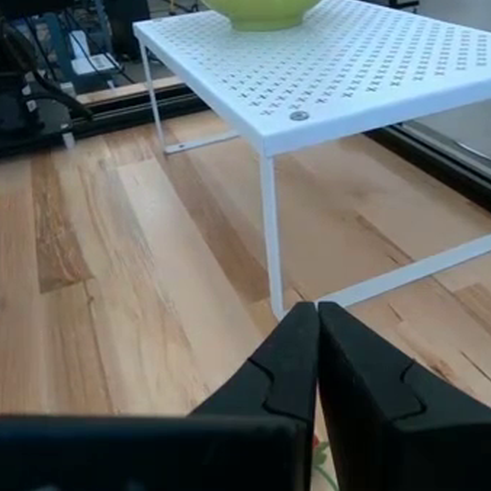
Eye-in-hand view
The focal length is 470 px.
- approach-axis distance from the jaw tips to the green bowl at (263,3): 13in
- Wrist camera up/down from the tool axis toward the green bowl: up
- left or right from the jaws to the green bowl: left
